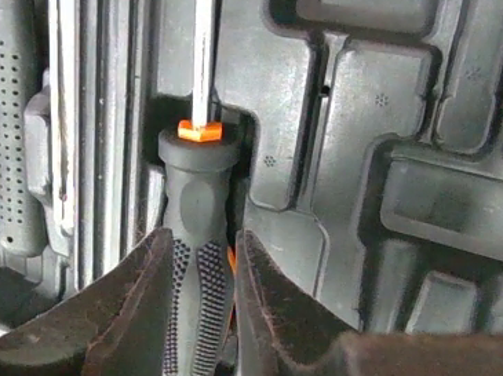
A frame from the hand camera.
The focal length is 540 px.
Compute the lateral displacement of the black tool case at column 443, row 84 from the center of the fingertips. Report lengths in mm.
right: 59 millimeters
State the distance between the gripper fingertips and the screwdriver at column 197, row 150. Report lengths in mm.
27 millimeters
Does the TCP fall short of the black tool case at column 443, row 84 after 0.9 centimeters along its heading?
yes
